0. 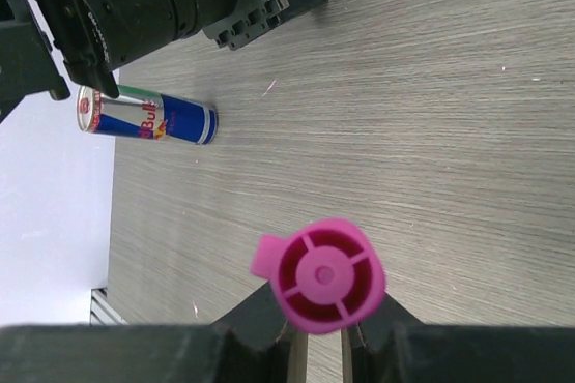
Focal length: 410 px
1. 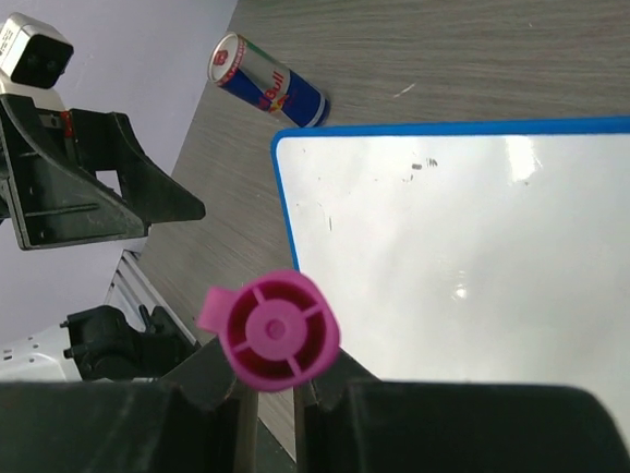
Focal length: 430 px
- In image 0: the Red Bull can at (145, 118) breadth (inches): 1.9
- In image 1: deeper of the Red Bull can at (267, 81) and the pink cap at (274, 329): Red Bull can
